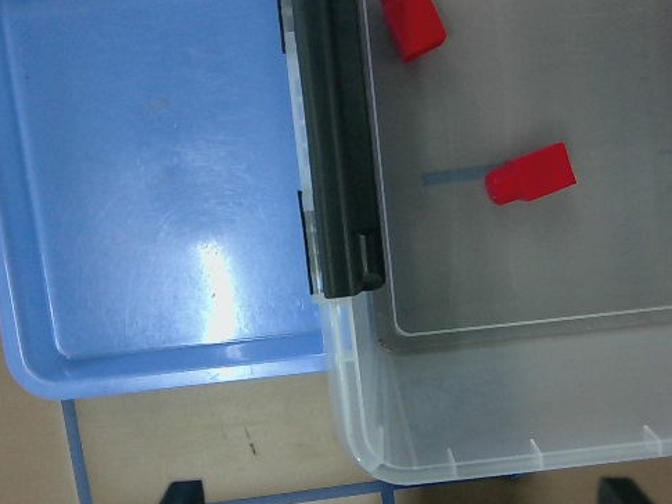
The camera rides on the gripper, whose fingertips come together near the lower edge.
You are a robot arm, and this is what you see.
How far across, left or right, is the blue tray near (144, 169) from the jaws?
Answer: Measured left/right from the fingertips, the blue tray near (144, 169) sits 17.0 cm left.
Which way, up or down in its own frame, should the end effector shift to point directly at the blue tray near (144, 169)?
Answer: In gripper coordinates, pointing straight at the blue tray near (144, 169) requires the gripper to move up.
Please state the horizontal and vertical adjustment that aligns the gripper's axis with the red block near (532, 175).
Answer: In the gripper frame, pointing the fingers straight at the red block near (532, 175) calls for a shift of 11.1 cm right and 8.2 cm up.
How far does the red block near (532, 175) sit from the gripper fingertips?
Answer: The red block near (532, 175) lies roughly 32.7 cm from the fingertips.
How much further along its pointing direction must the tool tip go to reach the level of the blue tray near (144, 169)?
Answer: The approach depth from the fingertips to the blue tray near (144, 169) is about 32.8 cm.
